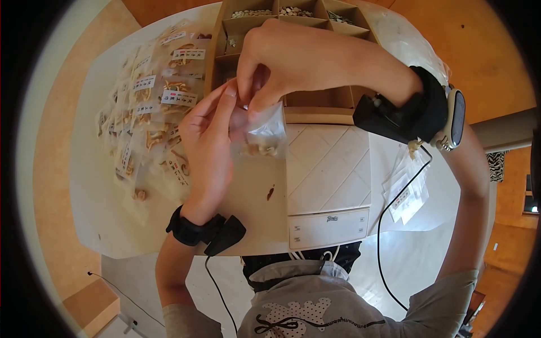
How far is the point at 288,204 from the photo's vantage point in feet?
0.737

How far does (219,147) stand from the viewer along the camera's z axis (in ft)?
0.500

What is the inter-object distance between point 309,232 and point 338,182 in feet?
0.268

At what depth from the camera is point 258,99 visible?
145 millimetres

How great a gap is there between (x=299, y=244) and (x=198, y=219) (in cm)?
14.3

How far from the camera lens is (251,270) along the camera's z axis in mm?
394

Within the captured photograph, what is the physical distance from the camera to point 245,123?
0.597 feet

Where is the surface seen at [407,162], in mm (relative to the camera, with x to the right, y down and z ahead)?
(245, -11, 269)

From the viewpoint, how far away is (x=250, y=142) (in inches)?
7.64

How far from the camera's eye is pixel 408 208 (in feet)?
0.882

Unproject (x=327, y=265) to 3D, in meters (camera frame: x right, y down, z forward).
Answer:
(0.113, 0.233, 0.359)

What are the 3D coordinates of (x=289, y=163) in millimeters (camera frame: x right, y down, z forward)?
(12, -7, 224)

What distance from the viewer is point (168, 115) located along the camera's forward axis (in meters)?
0.187

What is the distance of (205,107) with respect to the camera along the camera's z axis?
0.155 m

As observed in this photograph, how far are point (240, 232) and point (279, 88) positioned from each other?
0.574 ft
